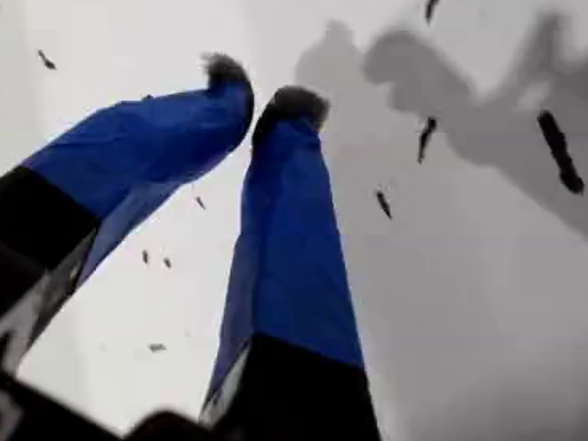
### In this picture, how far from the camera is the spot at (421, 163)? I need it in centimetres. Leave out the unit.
18.6

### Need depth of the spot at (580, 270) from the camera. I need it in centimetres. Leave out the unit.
16.7

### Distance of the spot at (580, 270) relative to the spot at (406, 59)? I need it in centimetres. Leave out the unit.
6.1

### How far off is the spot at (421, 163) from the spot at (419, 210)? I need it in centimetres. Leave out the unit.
1.1

